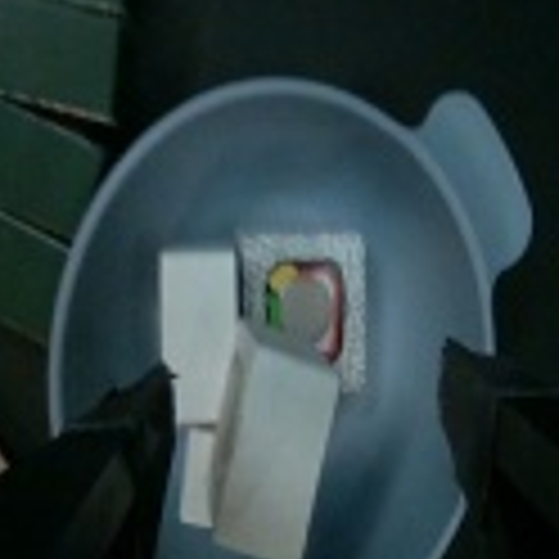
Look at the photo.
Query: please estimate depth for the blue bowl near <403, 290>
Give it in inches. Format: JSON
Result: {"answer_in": 9.0}
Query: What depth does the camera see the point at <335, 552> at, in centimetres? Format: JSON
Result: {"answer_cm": 22.8}
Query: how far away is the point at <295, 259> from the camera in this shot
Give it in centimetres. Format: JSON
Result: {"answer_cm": 21.7}
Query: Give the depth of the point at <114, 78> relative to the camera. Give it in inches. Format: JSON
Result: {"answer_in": 7.6}
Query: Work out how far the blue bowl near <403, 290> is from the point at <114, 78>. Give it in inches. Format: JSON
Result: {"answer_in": 4.0}
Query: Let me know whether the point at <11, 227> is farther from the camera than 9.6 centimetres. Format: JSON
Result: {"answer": true}
